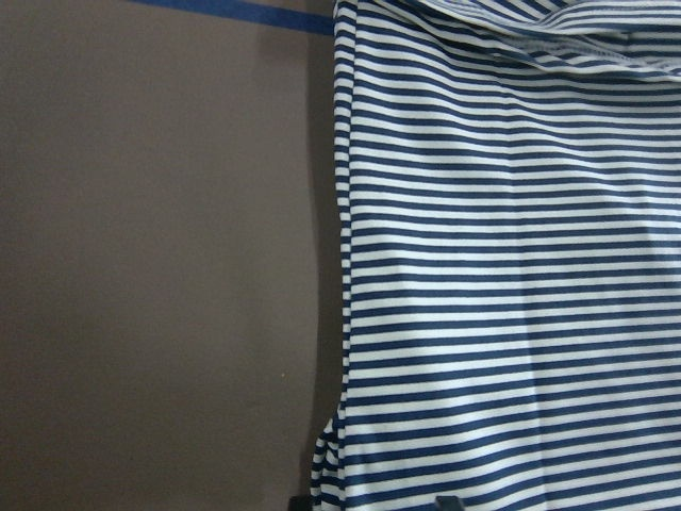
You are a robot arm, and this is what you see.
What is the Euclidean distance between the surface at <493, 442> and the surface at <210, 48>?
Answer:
207 millimeters
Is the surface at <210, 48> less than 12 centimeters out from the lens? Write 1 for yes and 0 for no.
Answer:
0
